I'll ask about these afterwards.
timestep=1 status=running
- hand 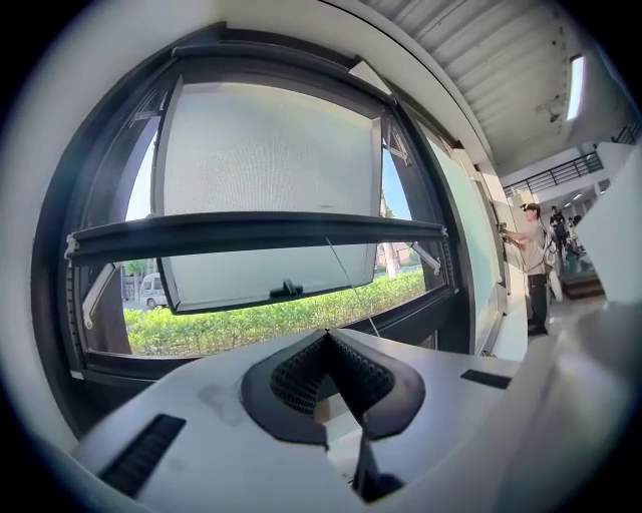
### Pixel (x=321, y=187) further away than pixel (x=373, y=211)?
No.

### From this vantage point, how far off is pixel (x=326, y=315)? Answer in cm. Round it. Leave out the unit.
133

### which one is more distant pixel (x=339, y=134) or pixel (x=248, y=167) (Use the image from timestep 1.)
pixel (x=339, y=134)

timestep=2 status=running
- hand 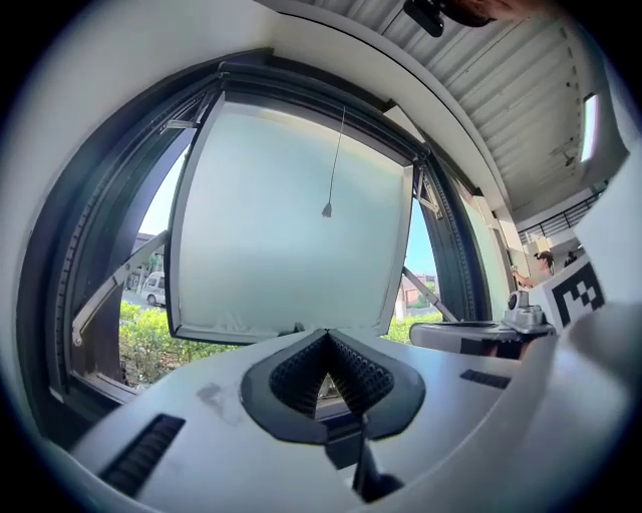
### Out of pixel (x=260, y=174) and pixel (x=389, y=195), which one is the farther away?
pixel (x=389, y=195)

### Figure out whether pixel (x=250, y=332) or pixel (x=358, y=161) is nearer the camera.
pixel (x=250, y=332)

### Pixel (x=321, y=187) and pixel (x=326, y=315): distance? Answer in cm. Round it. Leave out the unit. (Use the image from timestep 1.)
114

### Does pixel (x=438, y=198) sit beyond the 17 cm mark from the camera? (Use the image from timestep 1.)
Yes.

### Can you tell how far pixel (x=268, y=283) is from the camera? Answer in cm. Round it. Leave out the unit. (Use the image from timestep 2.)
43

